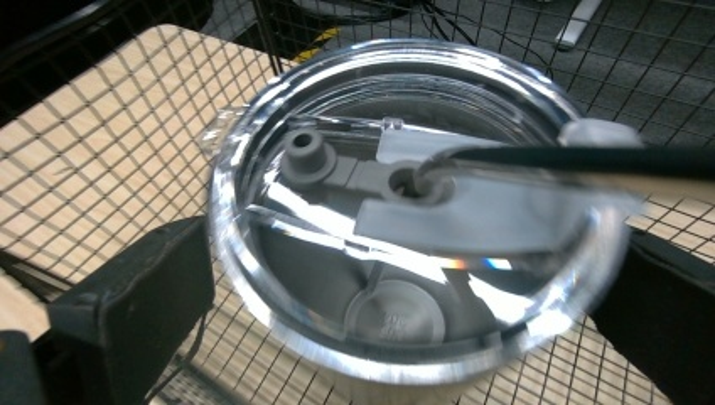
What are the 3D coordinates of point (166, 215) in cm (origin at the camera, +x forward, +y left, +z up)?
(29.9, 15.6, -1.1)

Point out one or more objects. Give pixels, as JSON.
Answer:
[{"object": "clear round lid", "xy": [405, 210]}]

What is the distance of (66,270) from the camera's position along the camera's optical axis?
0.270 metres

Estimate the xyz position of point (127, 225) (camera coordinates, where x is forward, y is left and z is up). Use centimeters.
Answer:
(29.2, 18.4, -1.9)

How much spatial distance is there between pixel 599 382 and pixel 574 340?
24 millimetres

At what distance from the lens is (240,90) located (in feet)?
1.212

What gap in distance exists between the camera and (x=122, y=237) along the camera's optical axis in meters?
0.287

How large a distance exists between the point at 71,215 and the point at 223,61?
214mm

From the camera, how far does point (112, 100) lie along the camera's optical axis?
0.380 metres

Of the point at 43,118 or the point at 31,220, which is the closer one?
the point at 31,220

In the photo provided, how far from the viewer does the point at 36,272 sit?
187 mm

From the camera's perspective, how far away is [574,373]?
20.3cm

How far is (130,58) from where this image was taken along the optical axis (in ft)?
1.379

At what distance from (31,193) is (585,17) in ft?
5.677

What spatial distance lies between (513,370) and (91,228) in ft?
1.052

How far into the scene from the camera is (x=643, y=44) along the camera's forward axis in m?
1.318
